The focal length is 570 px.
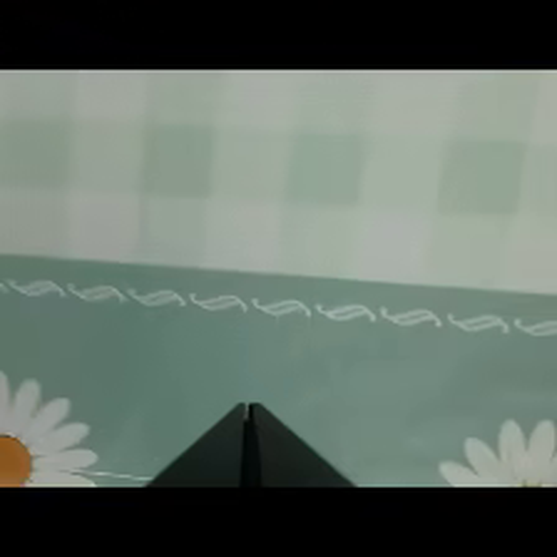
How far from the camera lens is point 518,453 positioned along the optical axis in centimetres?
33.6

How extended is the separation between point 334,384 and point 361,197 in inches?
4.29

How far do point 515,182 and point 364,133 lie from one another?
0.278ft

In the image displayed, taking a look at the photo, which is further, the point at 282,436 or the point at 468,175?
the point at 468,175

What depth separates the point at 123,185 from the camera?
32.9 cm

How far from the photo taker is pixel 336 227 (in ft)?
1.052

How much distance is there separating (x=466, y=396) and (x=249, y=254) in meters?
0.150

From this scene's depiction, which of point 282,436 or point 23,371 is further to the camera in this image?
point 23,371

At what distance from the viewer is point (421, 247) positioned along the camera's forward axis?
31.7 cm

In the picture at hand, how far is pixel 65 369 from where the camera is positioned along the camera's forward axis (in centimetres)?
35.6

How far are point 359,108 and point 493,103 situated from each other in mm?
69

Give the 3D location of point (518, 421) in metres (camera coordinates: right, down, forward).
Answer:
(0.160, 0.065, 0.331)

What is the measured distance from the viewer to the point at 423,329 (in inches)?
12.86

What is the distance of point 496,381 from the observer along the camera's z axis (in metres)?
0.328

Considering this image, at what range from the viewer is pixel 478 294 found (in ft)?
1.049

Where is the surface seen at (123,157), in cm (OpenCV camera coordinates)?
(-6.8, -8.7, 32.6)

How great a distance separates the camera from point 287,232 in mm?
324

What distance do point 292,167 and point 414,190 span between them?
0.222 ft

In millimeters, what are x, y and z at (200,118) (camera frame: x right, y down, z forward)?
(-23, -106, 316)

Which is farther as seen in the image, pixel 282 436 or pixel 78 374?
pixel 78 374

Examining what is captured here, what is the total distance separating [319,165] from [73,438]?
228 millimetres
